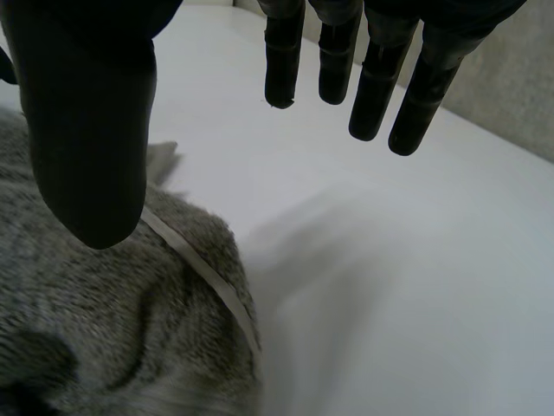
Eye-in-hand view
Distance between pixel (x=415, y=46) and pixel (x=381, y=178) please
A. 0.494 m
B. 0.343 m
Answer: B
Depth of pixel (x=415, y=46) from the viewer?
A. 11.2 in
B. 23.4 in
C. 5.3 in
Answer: B
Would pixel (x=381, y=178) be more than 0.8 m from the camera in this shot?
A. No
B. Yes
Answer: A
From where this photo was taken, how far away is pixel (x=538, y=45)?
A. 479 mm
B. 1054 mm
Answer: A
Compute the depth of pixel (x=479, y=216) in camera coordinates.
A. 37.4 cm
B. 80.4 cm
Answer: A
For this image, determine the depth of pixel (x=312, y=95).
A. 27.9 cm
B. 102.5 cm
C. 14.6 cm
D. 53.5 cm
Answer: D
